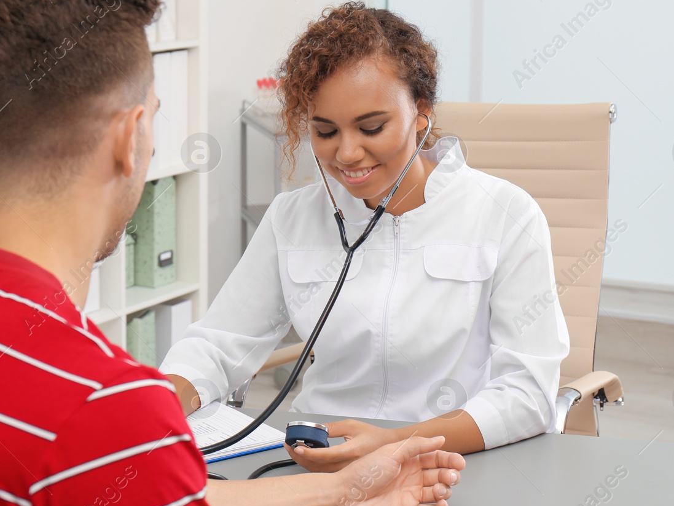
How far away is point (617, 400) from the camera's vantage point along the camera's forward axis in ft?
5.30

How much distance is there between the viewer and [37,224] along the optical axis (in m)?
0.68

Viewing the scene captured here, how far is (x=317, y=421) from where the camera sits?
1.28 metres

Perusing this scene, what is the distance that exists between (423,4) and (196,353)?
243cm

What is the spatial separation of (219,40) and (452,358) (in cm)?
195

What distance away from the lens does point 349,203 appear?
1.52 m

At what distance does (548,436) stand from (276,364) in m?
0.57

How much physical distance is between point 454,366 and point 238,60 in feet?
6.60

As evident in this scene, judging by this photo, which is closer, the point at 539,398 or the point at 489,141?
the point at 539,398

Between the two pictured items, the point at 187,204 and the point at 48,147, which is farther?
the point at 187,204

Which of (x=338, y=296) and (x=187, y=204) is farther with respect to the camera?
(x=187, y=204)

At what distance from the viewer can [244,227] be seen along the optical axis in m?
3.24

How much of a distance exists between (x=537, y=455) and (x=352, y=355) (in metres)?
0.39

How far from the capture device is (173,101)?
96.1 inches

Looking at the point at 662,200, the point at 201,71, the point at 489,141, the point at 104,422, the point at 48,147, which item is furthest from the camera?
the point at 662,200

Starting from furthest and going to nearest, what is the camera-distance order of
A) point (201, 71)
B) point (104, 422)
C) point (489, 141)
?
point (201, 71) > point (489, 141) > point (104, 422)

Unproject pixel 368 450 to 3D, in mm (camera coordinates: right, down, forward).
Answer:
(40, 252, 1114)

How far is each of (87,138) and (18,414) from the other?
0.79 feet

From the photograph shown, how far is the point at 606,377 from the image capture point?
160cm

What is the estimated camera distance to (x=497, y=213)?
4.73 feet

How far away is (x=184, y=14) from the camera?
247 cm

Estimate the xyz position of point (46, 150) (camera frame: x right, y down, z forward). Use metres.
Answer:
(-0.23, -0.08, 0.69)

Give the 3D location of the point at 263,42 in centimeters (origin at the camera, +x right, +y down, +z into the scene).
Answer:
(-27, -78, 328)
